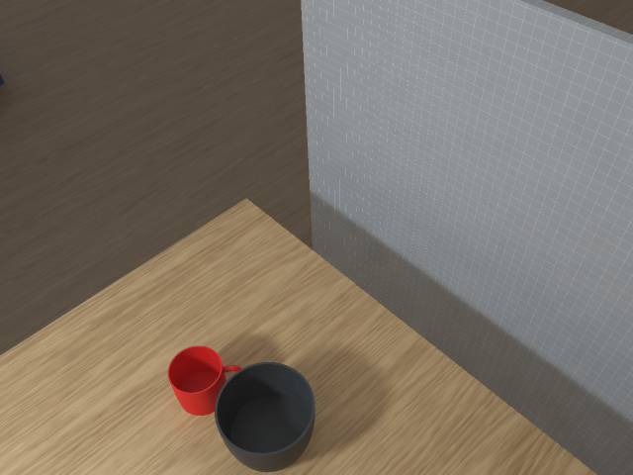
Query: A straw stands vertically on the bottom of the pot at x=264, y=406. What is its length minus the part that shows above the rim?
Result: 9cm
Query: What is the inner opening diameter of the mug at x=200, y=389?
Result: 8cm
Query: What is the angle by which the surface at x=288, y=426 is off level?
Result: 0°
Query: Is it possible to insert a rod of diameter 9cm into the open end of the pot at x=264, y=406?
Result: yep
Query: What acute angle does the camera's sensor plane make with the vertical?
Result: 48°
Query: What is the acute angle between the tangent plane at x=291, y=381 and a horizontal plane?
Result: 86°
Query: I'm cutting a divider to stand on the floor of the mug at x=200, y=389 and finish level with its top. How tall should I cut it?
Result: 8cm
